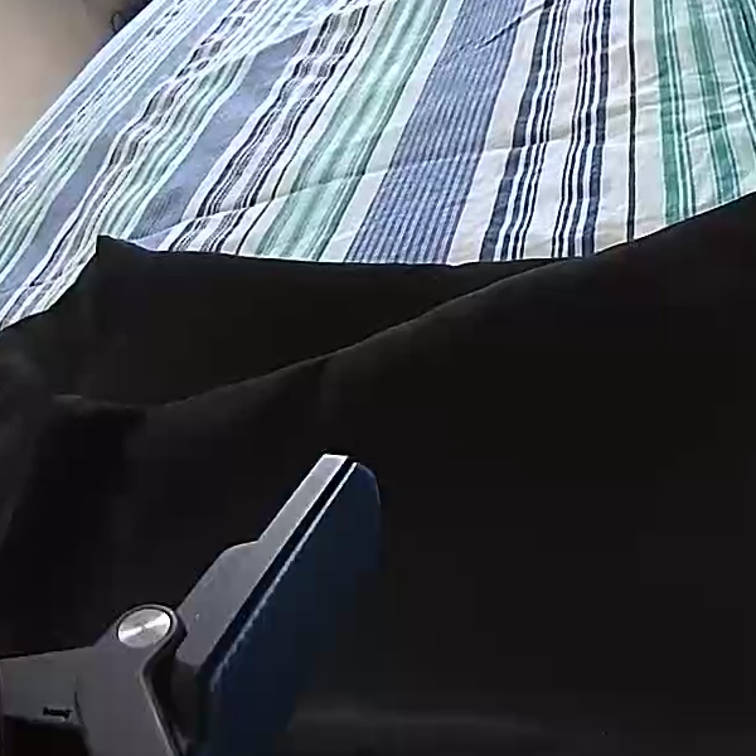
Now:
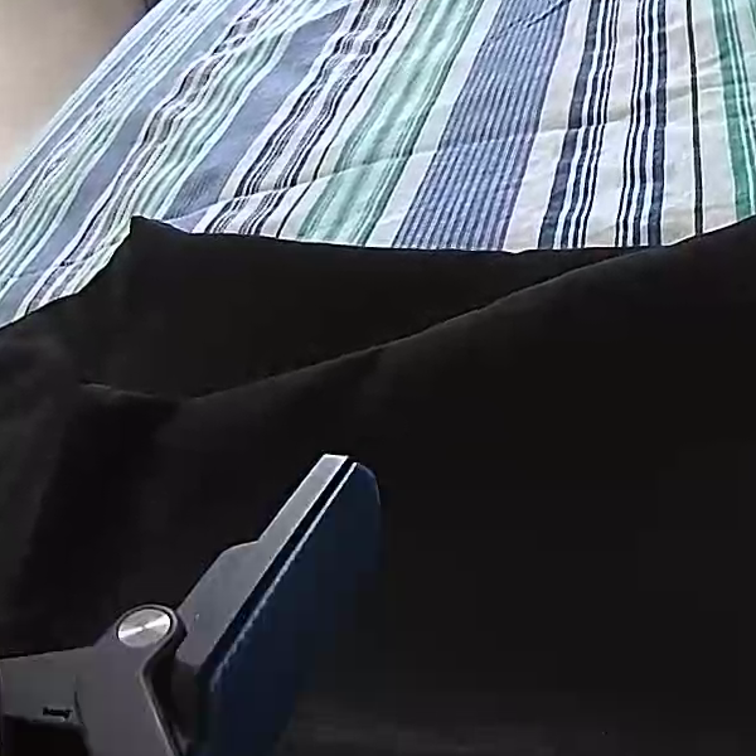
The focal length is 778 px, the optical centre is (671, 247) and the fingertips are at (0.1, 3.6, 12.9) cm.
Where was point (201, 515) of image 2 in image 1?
[170, 525]
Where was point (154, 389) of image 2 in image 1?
[124, 400]
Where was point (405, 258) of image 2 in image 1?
[355, 273]
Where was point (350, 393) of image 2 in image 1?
[312, 400]
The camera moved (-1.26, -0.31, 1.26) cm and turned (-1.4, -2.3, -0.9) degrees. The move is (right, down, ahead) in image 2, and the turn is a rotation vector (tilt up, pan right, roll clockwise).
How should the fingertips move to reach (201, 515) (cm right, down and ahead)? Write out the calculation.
In image 1: (170, 525)
Lens distortion: too large to triangulate
Depth: about 20.8 cm
Right of the camera: about -15.2 cm
Down from the camera: about 8.7 cm
From the fingertips = (right, down, depth) - fingertips = (-15.2, 8.7, 20.8) - (0.1, 3.6, 12.9) = (-15.3, 5.1, 7.9) cm
Between the fingers? no
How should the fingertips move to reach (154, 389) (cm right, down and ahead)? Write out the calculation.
In image 1: (124, 400)
Lens distortion: too large to triangulate
Depth: about 25.4 cm
Right of the camera: about -20.4 cm
Down from the camera: about 5.6 cm
From the fingertips = (right, down, depth) - fingertips = (-20.4, 5.6, 25.4) - (0.1, 3.6, 12.9) = (-20.5, 2.0, 12.5) cm
Between the fingers? no
